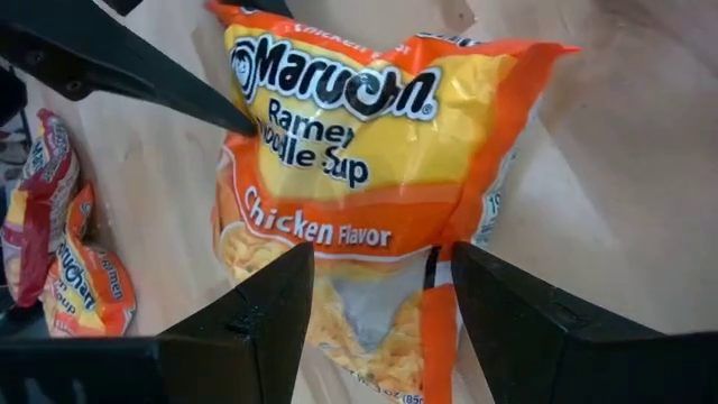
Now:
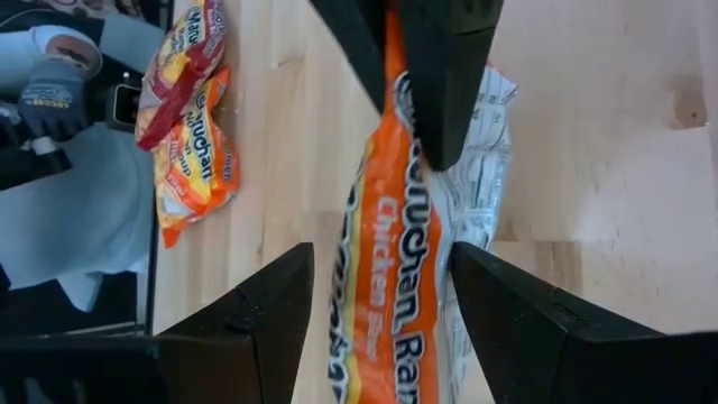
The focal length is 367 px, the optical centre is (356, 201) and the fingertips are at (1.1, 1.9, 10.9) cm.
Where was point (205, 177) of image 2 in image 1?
[89, 306]
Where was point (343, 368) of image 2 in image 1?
out of view
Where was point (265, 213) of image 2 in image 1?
[165, 318]
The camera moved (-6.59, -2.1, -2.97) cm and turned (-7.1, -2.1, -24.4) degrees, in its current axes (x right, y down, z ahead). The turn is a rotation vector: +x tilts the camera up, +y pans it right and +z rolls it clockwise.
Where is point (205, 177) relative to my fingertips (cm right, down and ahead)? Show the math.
In image 1: (89, 306)
Lens distortion: small
With the camera's turn undone = (89, 306) rotated by (7.1, 2.1, 24.4) degrees = (101, 146)
Shift in x = 101 − 205 = -104 px
Pixels from centre = 101 − 356 = -255 px
Depth = (focal length × move right − pixels from centre × move ahead) / shift = (367 × (-6.59) − (-255) × (-2.97)) / (-104) = (-2418.53 − 757.35) / (-104) = -3175.88 / (-104) = 30.5 cm
Right of the camera = (x − centre x) × depth / focal length = (205 − 356) × 30.5 / 367 = -12.5 cm
Down from the camera = (y − centre y) × depth / focal length = (177 − 201) × 30.5 / 367 = -2.0 cm
Offset = (right, down, depth) − fingertips = (-12.5, -2.0, 30.5) − (1.1, 1.9, 10.9) = (-13.6, -3.9, 19.6) cm
Between the fingers? no
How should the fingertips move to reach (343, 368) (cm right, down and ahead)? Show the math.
In image 1: out of view, so can't triangulate
Estimated depth ≈ 9.7 cm
Right of the camera = (x − centre x) × depth / focal length = (343 − 356) × 9.7 / 367 = -0.3 cm
Down from the camera = (y − centre y) × depth / focal length = (368 − 201) × 9.7 / 367 = 4.4 cm
Offset = (right, down, depth) − fingertips = (-0.3, 4.4, 9.7) − (1.1, 1.9, 10.9) = (-1.4, 2.5, -1.2) cm
Between the fingers? no
